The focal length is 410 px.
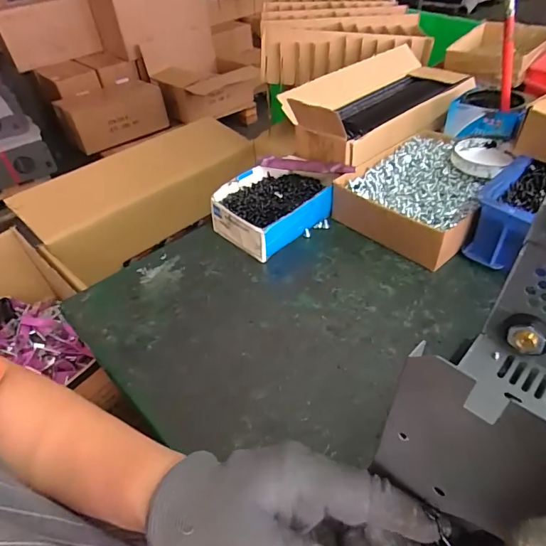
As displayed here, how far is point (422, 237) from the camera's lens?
448 mm

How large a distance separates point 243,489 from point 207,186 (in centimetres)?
82.3

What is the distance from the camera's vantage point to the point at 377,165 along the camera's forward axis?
0.549 meters

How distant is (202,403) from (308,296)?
0.528 feet

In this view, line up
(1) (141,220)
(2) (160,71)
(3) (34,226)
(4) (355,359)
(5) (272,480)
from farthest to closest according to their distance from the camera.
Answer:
(2) (160,71)
(1) (141,220)
(3) (34,226)
(4) (355,359)
(5) (272,480)

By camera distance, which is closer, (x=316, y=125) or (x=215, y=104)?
(x=316, y=125)

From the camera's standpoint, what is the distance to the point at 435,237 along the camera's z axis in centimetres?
43.7

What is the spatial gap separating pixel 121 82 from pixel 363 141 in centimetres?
220.5

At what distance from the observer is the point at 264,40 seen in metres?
0.740

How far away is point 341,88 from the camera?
24.67 inches

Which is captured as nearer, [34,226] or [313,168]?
[313,168]

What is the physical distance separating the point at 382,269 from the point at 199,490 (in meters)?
0.334

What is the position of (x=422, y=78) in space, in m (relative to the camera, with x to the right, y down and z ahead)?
(0.249, -0.324, 0.674)

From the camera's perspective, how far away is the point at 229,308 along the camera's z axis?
443 mm

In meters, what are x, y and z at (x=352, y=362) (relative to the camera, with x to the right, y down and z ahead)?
(0.075, 0.085, 0.384)

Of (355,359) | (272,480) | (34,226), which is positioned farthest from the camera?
(34,226)

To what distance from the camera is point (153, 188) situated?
894 millimetres

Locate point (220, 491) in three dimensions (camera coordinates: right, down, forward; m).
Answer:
(-0.027, 0.113, 0.209)

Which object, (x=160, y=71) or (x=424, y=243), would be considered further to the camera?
(x=160, y=71)

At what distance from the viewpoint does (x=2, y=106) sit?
6.161 ft

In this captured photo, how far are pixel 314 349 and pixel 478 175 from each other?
31.2cm

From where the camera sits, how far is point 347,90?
0.633 metres

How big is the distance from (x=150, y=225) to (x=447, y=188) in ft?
2.151
